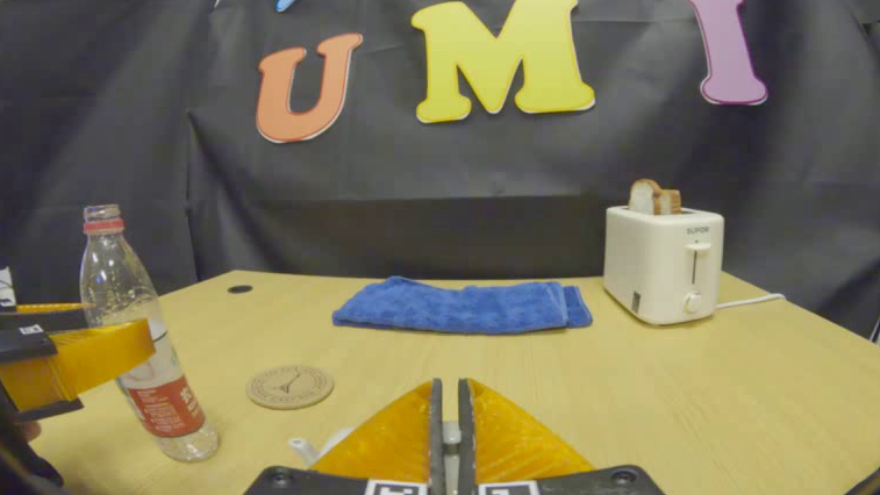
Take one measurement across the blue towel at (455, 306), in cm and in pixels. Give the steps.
Physical span ~ 35.8 cm
Edges: (345, 303), (589, 310)
Span in the image = sqrt((589 - 345)**2 + (310 - 303)**2) = 244 px
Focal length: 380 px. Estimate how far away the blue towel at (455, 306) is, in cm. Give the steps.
Distance = focal length * physical span / span in the image = 380 * 35.8 / 244 = 55.8 cm
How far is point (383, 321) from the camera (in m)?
0.516
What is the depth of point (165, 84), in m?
0.847
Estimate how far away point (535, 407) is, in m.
0.300
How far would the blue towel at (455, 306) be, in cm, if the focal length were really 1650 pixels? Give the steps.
Distance = focal length * physical span / span in the image = 1650 * 35.8 / 244 = 242.1 cm
